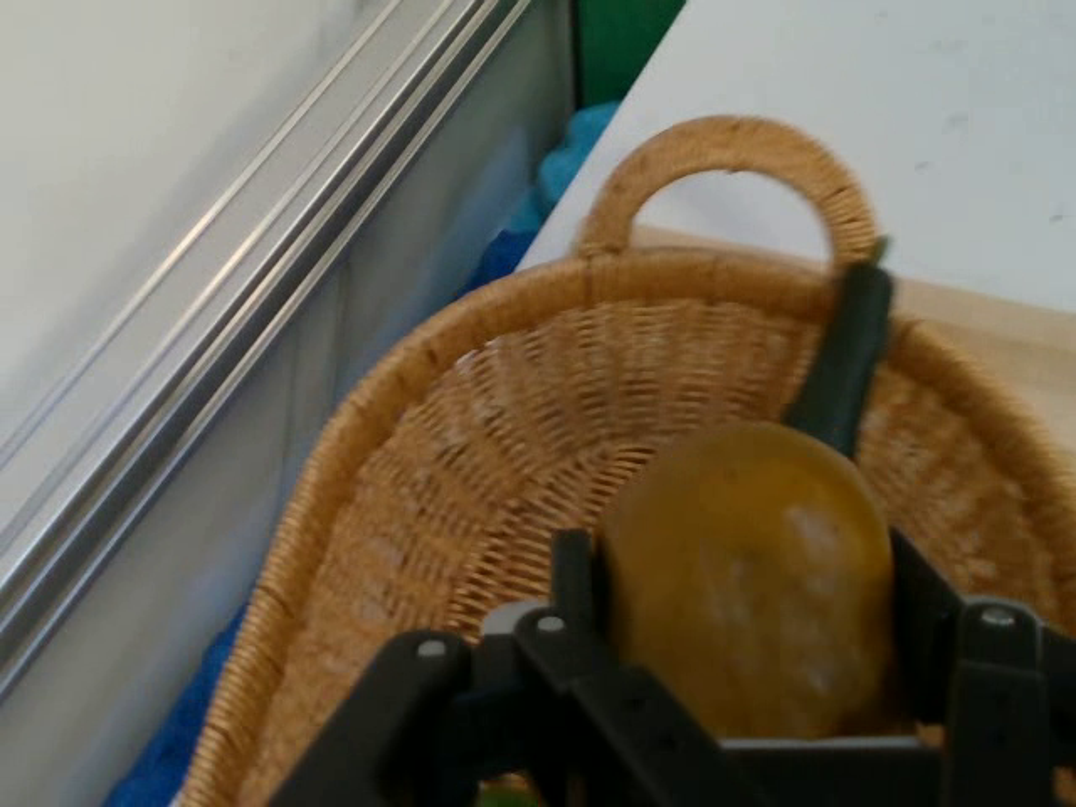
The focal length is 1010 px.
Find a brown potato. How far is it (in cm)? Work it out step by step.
Location: (752, 577)
Opposite edges: (611, 580), (890, 580)
Size in pixels = 890 − 611 = 279 px
True size ≈ 4.3 cm
Distance from the camera = focal length × true size ÷ size in pixels = 1010 × 4.3 ÷ 279 = 15.6 cm
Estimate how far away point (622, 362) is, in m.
0.415
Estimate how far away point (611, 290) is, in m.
0.397
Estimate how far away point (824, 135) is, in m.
0.549
